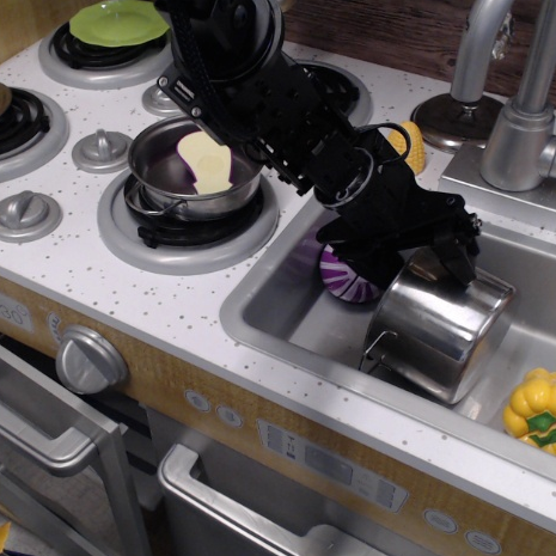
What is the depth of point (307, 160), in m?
0.383
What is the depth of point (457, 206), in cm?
40.7
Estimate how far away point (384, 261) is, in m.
0.483
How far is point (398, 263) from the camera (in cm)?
49.7
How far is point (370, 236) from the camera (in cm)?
43.9
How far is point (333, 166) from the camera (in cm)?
39.1
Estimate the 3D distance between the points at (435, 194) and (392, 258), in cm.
7.8
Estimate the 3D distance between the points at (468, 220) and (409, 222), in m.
0.033
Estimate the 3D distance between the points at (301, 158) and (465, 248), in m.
0.118
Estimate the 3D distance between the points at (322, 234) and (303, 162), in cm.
9.2
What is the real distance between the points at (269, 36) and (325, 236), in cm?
19.5
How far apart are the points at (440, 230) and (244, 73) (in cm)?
18.1
